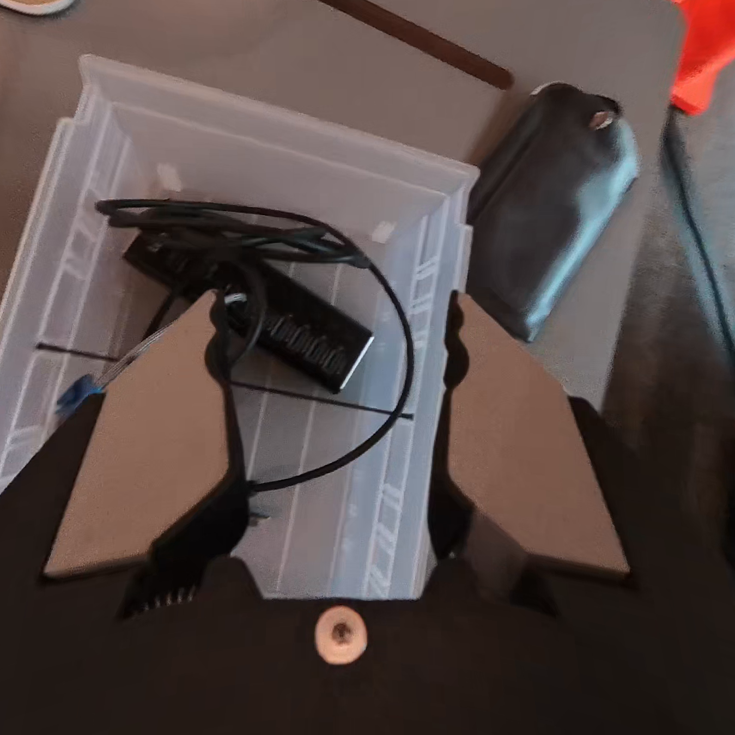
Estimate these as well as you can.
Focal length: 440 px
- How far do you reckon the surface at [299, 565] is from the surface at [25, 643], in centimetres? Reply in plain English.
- The distance of the surface at [299, 565] from the surface at [25, 643] is about 27.5 centimetres.
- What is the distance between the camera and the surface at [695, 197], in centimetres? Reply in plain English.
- The surface at [695, 197] sits 137.3 centimetres from the camera.
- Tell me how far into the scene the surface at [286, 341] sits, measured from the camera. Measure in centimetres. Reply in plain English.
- The surface at [286, 341] has a depth from the camera of 28.6 centimetres.
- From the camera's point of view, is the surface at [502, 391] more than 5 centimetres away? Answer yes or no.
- Yes
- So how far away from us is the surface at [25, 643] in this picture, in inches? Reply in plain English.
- The depth of the surface at [25, 643] is 2.1 inches.
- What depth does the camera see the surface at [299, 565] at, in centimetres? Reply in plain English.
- The range from the camera to the surface at [299, 565] is 30.9 centimetres.
